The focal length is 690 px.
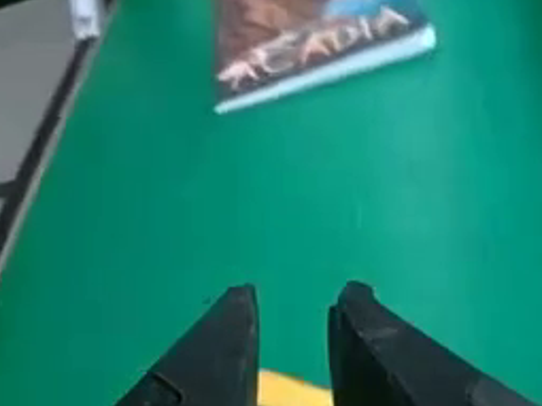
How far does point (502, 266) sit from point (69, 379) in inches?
8.91

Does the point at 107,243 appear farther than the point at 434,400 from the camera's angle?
Yes

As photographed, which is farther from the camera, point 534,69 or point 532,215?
point 534,69

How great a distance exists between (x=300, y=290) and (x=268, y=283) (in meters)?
0.02

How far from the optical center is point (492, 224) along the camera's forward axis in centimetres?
34.0

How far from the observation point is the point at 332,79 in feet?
1.50

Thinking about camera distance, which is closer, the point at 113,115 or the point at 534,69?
the point at 534,69

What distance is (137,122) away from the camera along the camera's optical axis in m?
0.50

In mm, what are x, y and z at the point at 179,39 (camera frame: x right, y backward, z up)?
(-74, -559, 132)

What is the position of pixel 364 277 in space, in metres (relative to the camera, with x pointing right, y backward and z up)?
(0.045, -0.344, -0.036)

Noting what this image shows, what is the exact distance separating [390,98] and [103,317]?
0.21 m

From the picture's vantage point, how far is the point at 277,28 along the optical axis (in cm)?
50.6

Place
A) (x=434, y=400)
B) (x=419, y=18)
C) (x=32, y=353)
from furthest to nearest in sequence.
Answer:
1. (x=419, y=18)
2. (x=32, y=353)
3. (x=434, y=400)

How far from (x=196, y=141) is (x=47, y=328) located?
15.4cm

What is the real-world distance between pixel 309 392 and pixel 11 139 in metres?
1.94

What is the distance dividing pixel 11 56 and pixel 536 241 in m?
2.43

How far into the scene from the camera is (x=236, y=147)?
445 millimetres

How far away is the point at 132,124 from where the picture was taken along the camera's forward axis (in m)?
0.50

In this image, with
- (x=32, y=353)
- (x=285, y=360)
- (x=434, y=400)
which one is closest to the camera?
(x=434, y=400)

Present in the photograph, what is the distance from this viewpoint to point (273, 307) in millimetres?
350

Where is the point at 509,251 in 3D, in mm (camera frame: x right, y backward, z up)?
(110, -327, -23)

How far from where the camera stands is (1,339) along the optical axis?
1.314 ft

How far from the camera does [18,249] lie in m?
0.46
